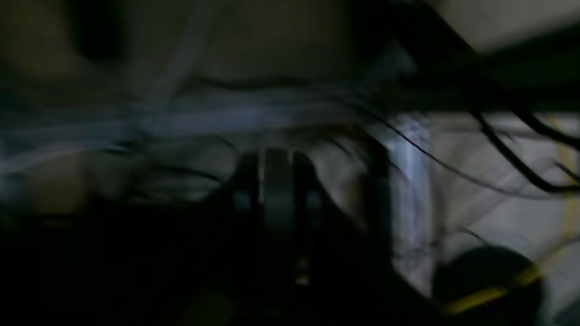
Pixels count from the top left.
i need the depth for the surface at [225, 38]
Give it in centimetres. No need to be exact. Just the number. 30
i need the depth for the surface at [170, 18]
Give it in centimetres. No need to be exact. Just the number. 30
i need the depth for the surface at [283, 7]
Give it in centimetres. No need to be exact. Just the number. 30
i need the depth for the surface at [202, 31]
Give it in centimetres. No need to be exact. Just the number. 30
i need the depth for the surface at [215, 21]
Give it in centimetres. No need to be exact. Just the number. 30
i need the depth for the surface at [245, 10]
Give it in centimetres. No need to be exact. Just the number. 30
